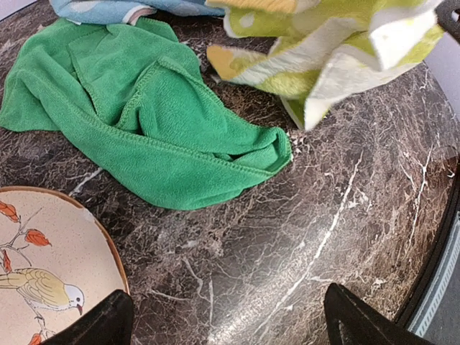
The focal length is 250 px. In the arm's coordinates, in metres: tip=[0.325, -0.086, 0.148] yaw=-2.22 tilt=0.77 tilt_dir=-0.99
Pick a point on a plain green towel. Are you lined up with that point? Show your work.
Plain green towel: pixel (144, 115)
Spot straight below the gripper: (185, 272)
Offset right in the picture ≈ -0.046 m
Offset up in the picture ≈ 0.128 m
Picture right, in the arm's axes = (cos(yaw), sin(yaw)) = (cos(-2.22), sin(-2.22)) = (-0.605, -0.797)
Picture up, in the arm's axes = (-sin(yaw), cos(yaw)) = (0.797, -0.605)
Move = offset right × picture right + offset up × picture up = -0.046 × (-0.605, -0.797) + 0.128 × (0.797, -0.605) = (0.130, -0.041) m
Goal = tip + move = (0.325, -0.086) + (0.130, -0.041) = (0.455, -0.127) m
Length of the move = √(0.130² + (-0.041)²) = 0.136 m
Lined up (within 0.02 m)? 0.136 ≥ 0.02, so no
